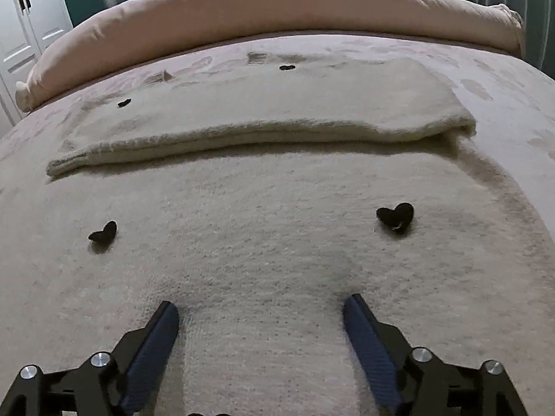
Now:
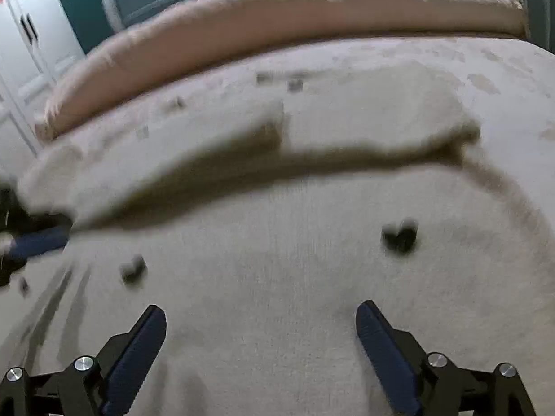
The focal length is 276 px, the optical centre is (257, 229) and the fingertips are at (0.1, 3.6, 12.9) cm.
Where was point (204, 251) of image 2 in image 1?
[183, 223]
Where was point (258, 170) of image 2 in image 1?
[246, 142]
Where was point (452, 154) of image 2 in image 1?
[447, 143]
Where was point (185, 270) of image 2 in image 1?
[162, 242]
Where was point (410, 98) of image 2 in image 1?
[405, 88]
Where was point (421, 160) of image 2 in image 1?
[415, 145]
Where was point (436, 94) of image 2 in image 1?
[431, 87]
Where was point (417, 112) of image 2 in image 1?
[413, 101]
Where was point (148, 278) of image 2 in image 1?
[121, 248]
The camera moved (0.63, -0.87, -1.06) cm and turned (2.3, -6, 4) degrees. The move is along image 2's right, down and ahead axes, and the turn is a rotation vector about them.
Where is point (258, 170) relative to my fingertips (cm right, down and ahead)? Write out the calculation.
In image 1: (246, 142)
Lens distortion: too large to triangulate
Depth ≈ 18.8 cm
Right of the camera = (x - centre x) · depth / focal length = (258 - 257) · 18.8 / 276 = 0.1 cm
Down from the camera = (y - centre y) · depth / focal length = (170 - 229) · 18.8 / 276 = -4.0 cm
Offset = (right, down, depth) - fingertips = (0.1, -4.0, 18.8) - (0.1, 3.6, 12.9) = (0.0, -7.6, 5.9) cm
Would the fingertips close on that exact spot? no
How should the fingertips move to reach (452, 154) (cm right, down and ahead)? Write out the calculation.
In image 1: (447, 143)
Lens distortion: significant, but it mostly cancels in the depth
Corrected for the turn = (447, 143) rotated by (-2.3, 6, -4) degrees = (483, 134)
Disparity in x = 483 - 452 = 31 px
Pixels from centre = 483 - 257 = 226 px
Depth = (focal length · move right - pixels from centre · move ahead) / disparity = (276 · 0.63 - 226 · (-1.06)) / 31 = (173.88 - (-239.56)) / 31 = 413.44 / 31 = 13.3 cm
Right of the camera ≈ 12.0 cm
Down from the camera ≈ -4.6 cm
Offset = (right, down, depth) - fingertips = (12.0, -4.6, 13.3) - (0.1, 3.6, 12.9) = (11.9, -8.2, 0.4) cm
Would the fingertips close on that exact spot? no
